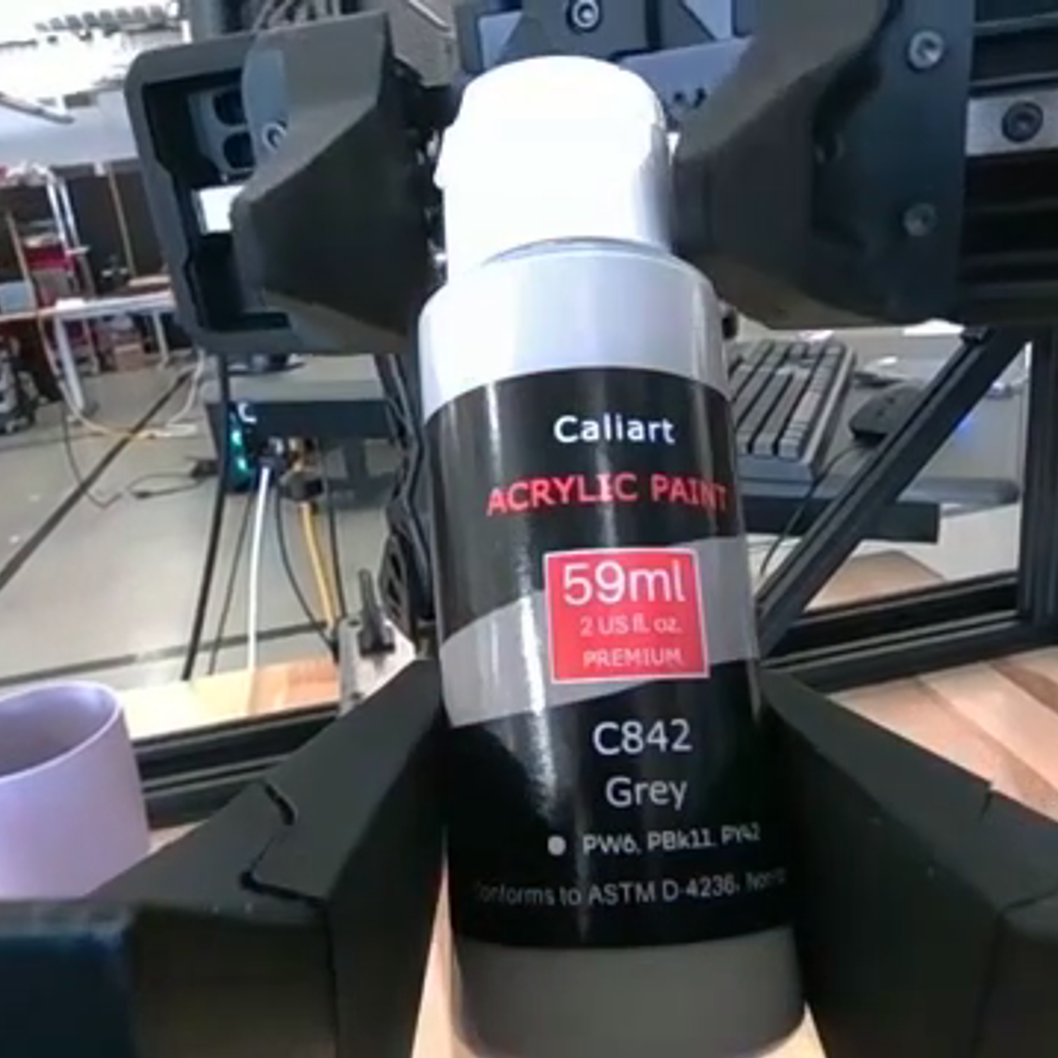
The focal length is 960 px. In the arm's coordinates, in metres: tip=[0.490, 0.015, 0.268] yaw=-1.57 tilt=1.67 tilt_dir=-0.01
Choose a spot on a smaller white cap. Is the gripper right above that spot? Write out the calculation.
Smaller white cap: pixel (555, 151)
Where the gripper would land: (597, 705)
Offset right in the image ≈ 0.004 m
Offset up in the image ≈ 0.006 m
Image right, in the arm's axes = (cos(yaw), sin(yaw)) = (cos(-1.57), sin(-1.57)) = (0.001, -1.000)
Image up, in the arm's axes = (-sin(yaw), cos(yaw)) = (1.000, 0.001)
Move = offset right × image right + offset up × image up = 0.004 × (0.001, -1.000) + 0.006 × (1.000, 0.001) = (0.006, -0.004) m
New position = tip + move = (0.490, 0.015) + (0.006, -0.004) = (0.496, 0.011) m
Distance to move = √(0.006² + (-0.004)²) = 0.007 m
Lined up (within 0.02 m)? 0.007 < 0.02, so yes
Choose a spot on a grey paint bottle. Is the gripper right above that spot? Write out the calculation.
Grey paint bottle: pixel (614, 859)
Where the gripper would land: (597, 705)
Offset right in the image ≈ -0.001 m
Offset up in the image ≈ -0.028 m
Image right, in the arm's axes = (cos(yaw), sin(yaw)) = (cos(-1.57), sin(-1.57)) = (0.001, -1.000)
Image up, in the arm's axes = (-sin(yaw), cos(yaw)) = (1.000, 0.001)
Move = offset right × image right + offset up × image up = -0.001 × (0.001, -1.000) + (-0.028) × (1.000, 0.001) = (-0.028, 0.001) m
New position = tip + move = (0.490, 0.015) + (-0.028, 0.001) = (0.462, 0.016) m
Distance to move = √((-0.028)² + 0.001²) = 0.028 m
Lined up (within 0.02 m)? 0.028 ≥ 0.02, so no
